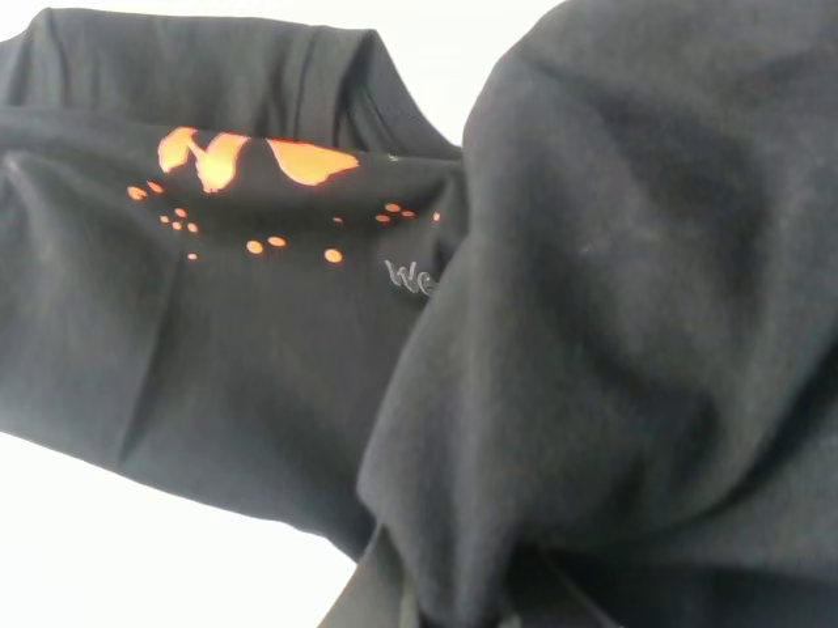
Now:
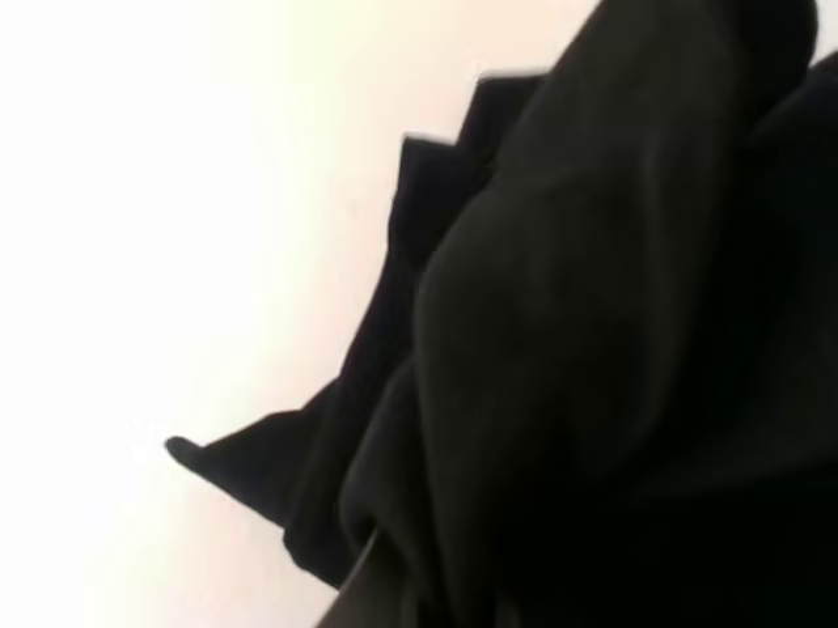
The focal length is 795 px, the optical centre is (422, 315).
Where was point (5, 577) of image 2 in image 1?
out of view
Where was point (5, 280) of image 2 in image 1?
out of view
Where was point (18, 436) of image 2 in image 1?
out of view
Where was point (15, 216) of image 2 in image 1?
out of view
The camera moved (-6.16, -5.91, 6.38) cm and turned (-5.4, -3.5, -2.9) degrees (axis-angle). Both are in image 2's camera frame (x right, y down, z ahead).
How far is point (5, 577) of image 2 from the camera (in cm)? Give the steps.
Match in image 1: out of view, so can't triangulate
Depth by eye ≈ 28.4 cm
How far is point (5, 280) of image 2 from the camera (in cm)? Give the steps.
Match in image 1: out of view, so can't triangulate
Depth by eye ≈ 27.9 cm
